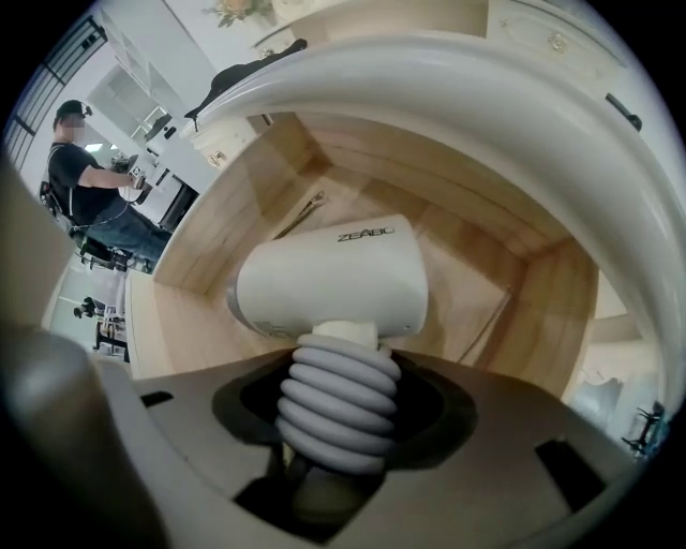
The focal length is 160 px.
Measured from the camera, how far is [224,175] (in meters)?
0.13

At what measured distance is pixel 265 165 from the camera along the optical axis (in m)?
0.16

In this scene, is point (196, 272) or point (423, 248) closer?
point (423, 248)

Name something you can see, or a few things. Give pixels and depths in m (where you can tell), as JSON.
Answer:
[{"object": "open wooden drawer", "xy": [205, 280], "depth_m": 0.182}, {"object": "white hair dryer", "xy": [333, 284], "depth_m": 0.073}, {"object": "thin cord", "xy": [300, 214]}]

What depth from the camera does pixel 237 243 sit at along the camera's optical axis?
0.19 meters

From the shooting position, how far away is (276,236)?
0.18 metres

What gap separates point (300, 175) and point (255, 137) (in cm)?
7.5

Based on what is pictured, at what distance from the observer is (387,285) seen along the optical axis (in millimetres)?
68

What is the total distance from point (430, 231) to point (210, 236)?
0.24 metres

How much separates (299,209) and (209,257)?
13.3 centimetres

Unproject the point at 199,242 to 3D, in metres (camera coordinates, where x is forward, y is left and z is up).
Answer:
(0.153, 0.170, 0.035)

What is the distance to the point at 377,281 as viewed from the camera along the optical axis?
0.07 meters

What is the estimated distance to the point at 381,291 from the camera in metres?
0.07

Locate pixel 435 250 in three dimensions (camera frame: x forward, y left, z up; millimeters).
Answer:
(130, -81, 19)

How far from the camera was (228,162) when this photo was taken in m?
0.13

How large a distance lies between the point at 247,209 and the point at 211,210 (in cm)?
4.3

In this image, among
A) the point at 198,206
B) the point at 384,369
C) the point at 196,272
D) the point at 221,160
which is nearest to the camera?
the point at 384,369

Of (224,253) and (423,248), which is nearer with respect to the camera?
(423,248)
